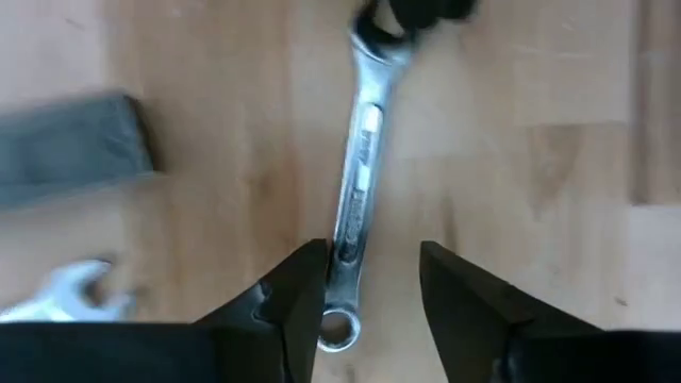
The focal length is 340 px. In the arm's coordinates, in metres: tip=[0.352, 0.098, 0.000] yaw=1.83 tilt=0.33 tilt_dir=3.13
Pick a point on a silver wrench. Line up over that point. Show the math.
Silver wrench: at (360, 182)
Where the gripper would land: (371, 248)
Offset right in the image: about -0.004 m
Offset up in the image: about 0.022 m
Image right, in the arm's axes = (cos(yaw), sin(yaw)) = (cos(1.83), sin(1.83)) = (-0.256, 0.967)
Image up, in the arm's axes = (-sin(yaw), cos(yaw)) = (-0.967, -0.256)
Move = offset right * image right + offset up * image up = -0.004 * (-0.256, 0.967) + 0.022 * (-0.967, -0.256) = (-0.020, -0.009) m
Target = tip + move = (0.352, 0.098) + (-0.020, -0.009) = (0.332, 0.089) m
Length of the move = sqrt((-0.020)^2 + (-0.009)^2) = 0.022 m
Already lined up (within 0.02 m)? 0.022 >= 0.02, so no
